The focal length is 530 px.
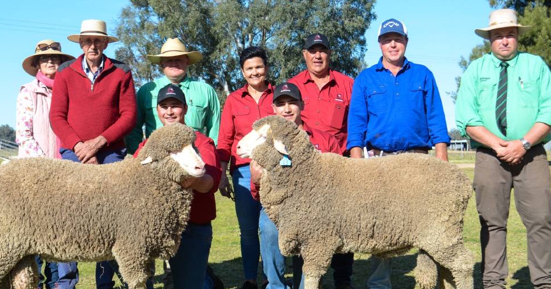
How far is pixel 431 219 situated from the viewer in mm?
4633

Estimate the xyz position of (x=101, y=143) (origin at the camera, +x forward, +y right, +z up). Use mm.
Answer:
(5421, -1768, 6)

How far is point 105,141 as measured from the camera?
17.9 ft

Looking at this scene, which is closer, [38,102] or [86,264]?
[38,102]

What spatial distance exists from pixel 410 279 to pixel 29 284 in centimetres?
446

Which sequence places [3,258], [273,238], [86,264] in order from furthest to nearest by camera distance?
[86,264]
[273,238]
[3,258]

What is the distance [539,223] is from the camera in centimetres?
527

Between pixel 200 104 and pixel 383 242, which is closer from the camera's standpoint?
pixel 383 242

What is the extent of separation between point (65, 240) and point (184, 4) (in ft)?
92.0

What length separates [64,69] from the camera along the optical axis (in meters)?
5.63

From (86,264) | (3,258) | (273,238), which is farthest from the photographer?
(86,264)

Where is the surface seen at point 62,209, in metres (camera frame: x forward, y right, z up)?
(4.58, -1.83, -0.56)

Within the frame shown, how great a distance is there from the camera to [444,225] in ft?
15.2

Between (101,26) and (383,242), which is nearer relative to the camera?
(383,242)

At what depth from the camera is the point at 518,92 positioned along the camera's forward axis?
5.28 meters

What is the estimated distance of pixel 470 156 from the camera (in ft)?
161

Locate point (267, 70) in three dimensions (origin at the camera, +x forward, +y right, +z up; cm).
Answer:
(601, -10, 84)

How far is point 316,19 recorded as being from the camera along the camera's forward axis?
2867 centimetres

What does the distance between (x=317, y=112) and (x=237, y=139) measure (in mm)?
937

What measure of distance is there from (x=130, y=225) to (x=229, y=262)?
146 inches

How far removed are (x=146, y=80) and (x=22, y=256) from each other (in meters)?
32.0

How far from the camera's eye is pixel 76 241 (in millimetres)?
4632

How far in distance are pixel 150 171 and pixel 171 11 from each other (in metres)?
27.4
